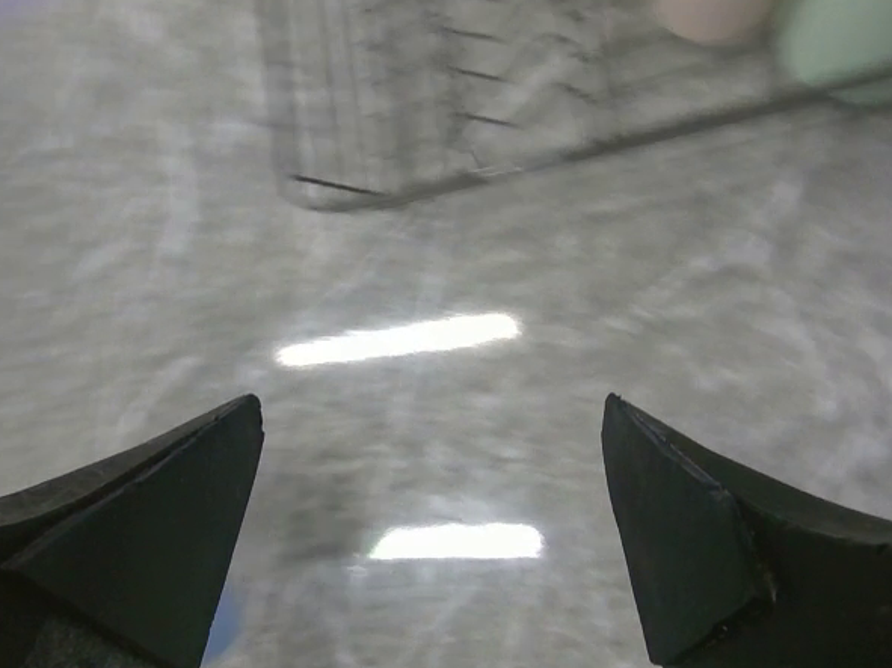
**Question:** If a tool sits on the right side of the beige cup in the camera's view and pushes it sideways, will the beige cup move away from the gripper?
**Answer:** no

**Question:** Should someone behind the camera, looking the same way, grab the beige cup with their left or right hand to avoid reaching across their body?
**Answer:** right

